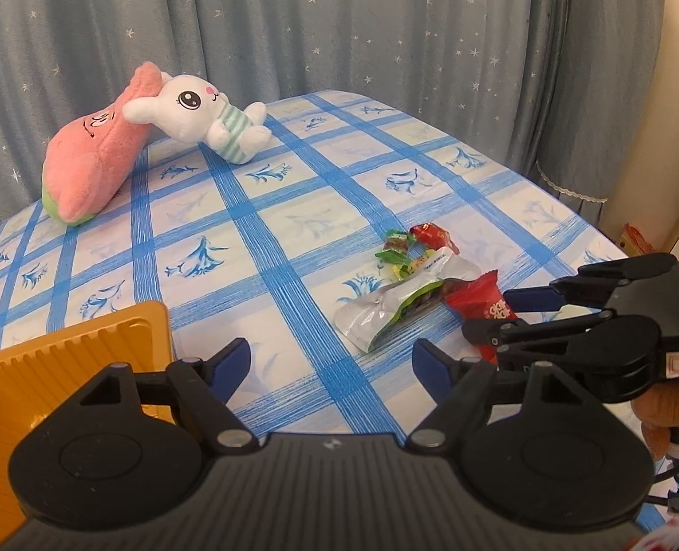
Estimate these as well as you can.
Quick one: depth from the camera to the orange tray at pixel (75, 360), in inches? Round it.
7in.
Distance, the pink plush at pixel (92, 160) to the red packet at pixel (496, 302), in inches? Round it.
18in.
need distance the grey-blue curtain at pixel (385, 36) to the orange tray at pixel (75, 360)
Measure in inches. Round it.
33in.
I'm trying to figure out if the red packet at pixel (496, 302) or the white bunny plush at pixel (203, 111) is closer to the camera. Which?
The red packet.
